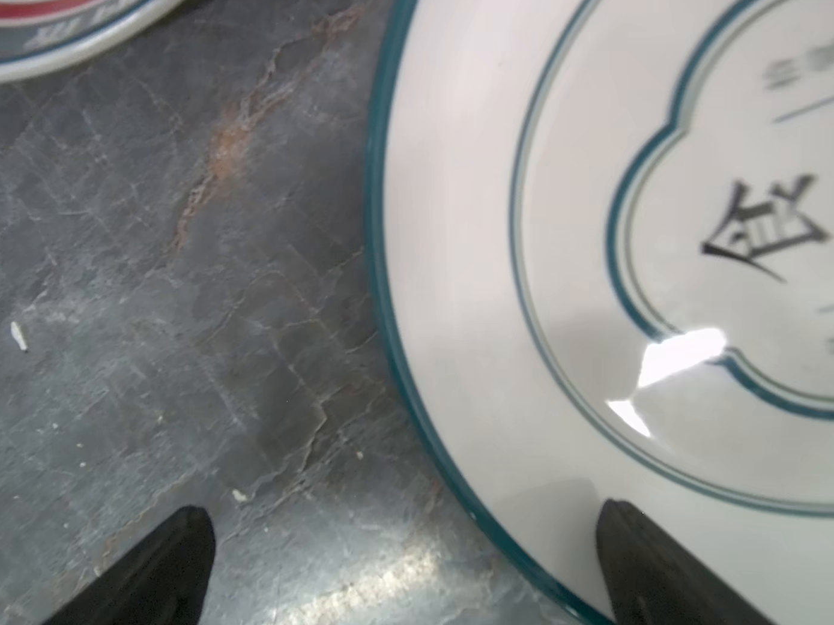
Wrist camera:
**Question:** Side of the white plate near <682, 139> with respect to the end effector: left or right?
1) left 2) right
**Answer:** 2) right

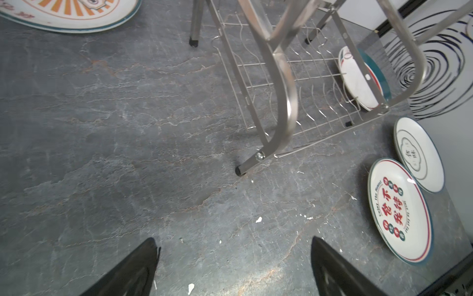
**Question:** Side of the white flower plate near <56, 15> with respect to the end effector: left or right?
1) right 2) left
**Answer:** 2) left

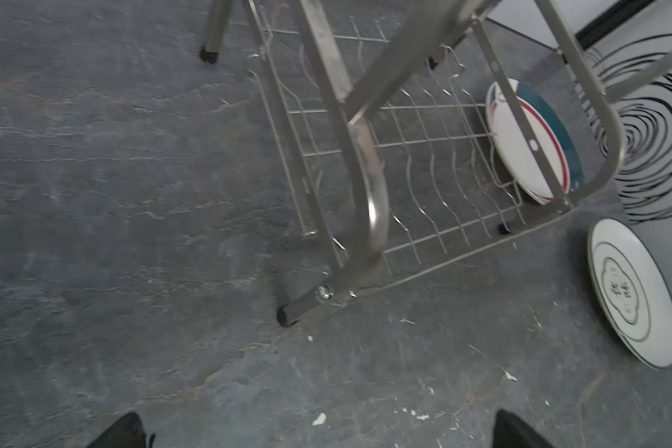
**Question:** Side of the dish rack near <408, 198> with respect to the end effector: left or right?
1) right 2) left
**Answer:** 1) right

